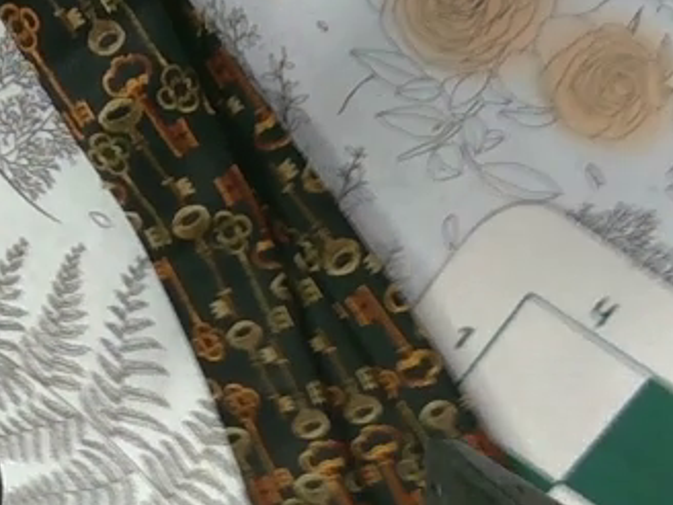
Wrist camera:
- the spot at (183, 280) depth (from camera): 9.4 inches
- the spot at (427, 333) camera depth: 9.5 inches
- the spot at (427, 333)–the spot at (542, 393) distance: 1.3 inches
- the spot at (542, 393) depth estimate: 9.5 inches
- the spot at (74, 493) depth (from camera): 10.2 inches
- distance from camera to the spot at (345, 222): 9.3 inches
